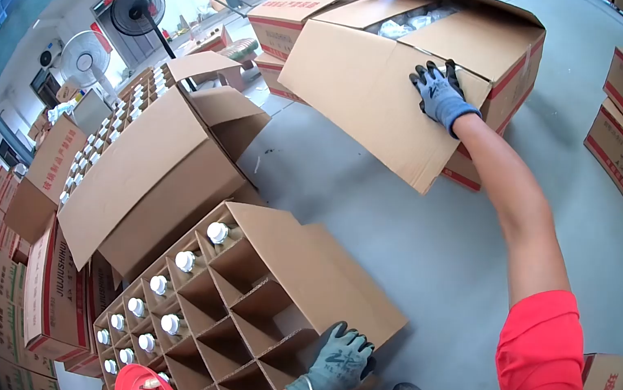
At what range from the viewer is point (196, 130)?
597 mm

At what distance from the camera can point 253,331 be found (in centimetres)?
43.7

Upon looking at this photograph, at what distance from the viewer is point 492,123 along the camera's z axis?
451 mm

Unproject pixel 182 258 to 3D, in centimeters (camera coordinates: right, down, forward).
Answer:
(-30.4, 15.3, 52.2)

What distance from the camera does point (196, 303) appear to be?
0.508m

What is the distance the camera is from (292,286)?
438 mm

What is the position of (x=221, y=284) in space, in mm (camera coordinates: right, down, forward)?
(-191, 192, 485)

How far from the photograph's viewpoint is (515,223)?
0.190 meters

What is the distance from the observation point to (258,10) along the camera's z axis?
1.038 m

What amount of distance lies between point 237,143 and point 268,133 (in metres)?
0.454

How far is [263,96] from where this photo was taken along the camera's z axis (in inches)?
62.48

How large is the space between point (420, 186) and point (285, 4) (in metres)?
1.049

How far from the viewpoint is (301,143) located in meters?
1.158

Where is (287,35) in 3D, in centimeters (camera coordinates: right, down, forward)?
(-11.2, -69.0, 92.2)

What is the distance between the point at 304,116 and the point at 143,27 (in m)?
1.501

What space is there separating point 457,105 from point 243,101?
0.838 metres
